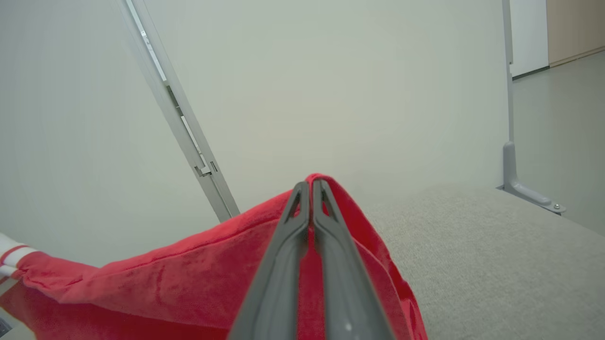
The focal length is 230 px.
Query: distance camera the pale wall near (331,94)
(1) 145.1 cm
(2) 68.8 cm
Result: (2) 68.8 cm
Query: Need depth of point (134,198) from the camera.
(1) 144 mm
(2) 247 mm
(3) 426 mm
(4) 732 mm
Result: (4) 732 mm
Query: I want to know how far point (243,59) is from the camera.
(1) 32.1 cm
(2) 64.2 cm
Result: (2) 64.2 cm
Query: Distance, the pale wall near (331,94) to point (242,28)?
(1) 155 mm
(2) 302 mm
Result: (2) 302 mm
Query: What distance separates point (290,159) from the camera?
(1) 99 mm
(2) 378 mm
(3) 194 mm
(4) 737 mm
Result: (4) 737 mm
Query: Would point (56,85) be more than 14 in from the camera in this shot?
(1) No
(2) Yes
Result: (2) Yes
